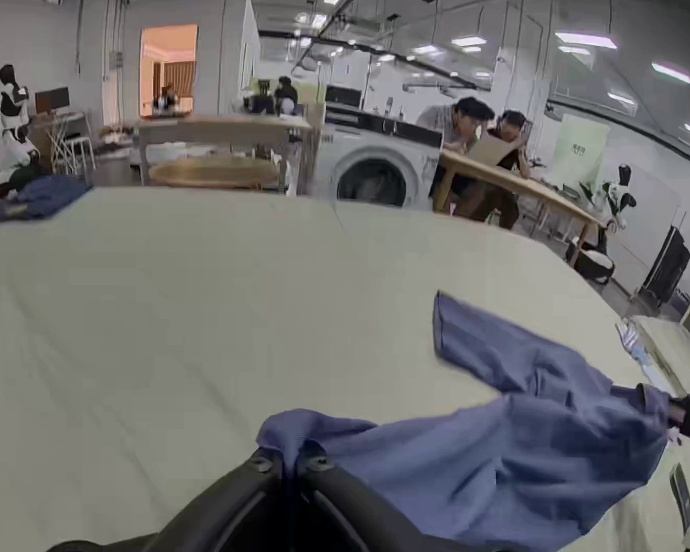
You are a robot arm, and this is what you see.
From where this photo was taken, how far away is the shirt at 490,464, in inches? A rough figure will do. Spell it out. Eight inches.
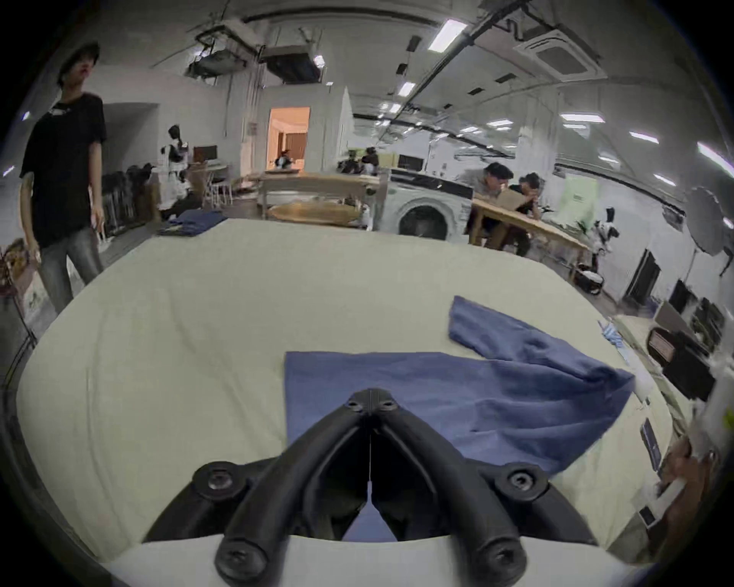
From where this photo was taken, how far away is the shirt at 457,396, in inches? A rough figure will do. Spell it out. Eleven inches.
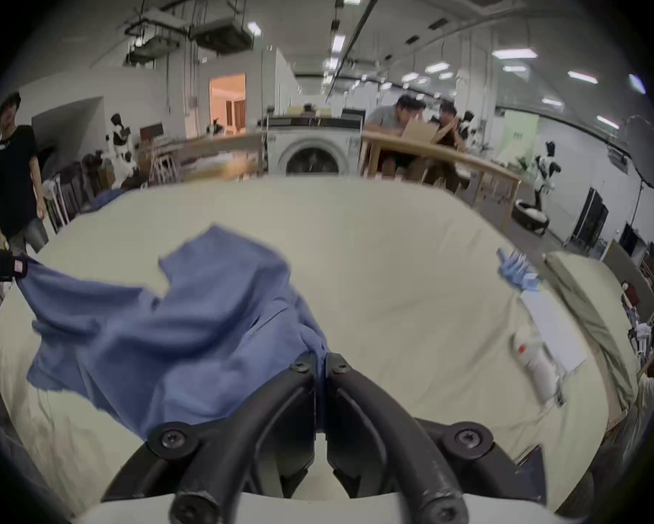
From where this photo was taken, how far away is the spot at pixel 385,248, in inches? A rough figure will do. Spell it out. Sixteen inches.
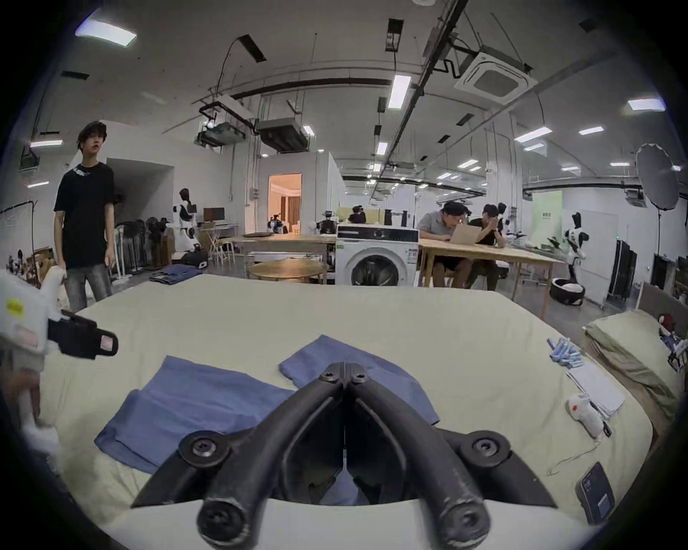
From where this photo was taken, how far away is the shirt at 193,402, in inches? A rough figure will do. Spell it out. Ten inches.
